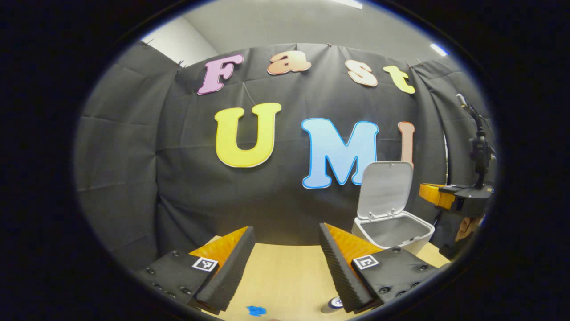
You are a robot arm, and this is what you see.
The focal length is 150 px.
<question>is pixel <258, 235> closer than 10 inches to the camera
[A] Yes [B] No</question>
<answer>B</answer>
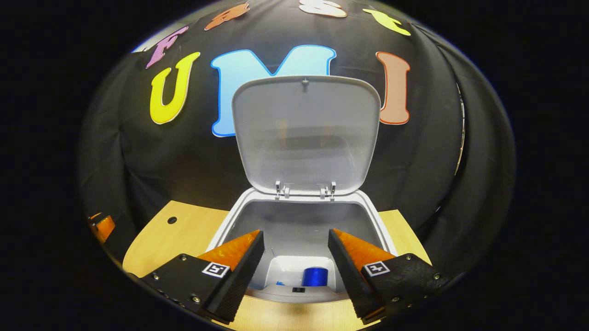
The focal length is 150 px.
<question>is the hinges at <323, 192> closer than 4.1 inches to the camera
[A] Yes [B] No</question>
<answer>B</answer>
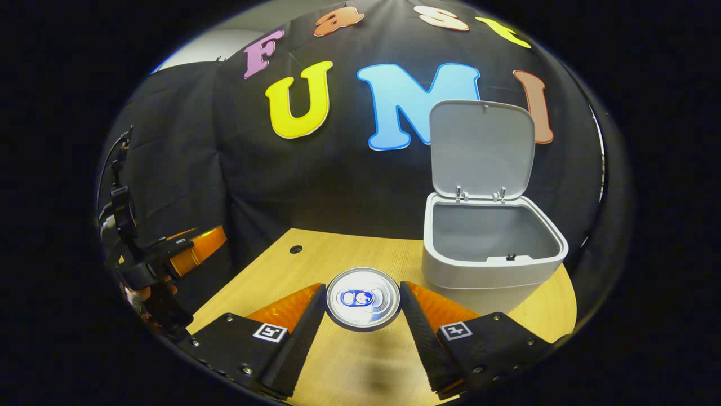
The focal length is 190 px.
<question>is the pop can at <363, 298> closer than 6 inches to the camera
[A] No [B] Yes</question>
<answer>B</answer>
